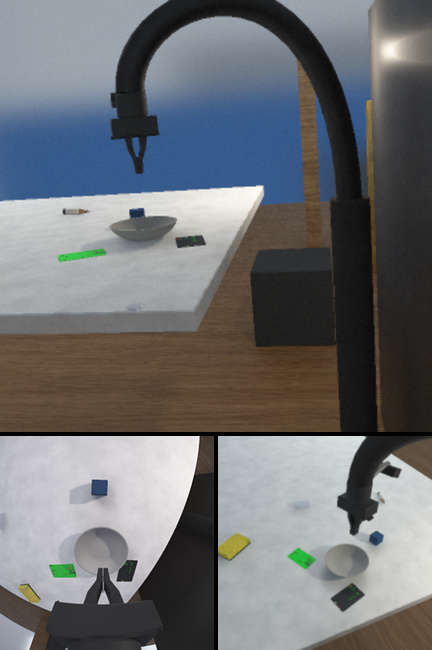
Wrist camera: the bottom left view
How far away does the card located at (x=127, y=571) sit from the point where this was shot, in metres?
0.326 metres.
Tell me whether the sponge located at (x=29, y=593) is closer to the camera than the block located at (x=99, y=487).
No.
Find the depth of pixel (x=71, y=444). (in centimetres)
18.1 centimetres.
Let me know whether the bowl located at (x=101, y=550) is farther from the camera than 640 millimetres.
No.
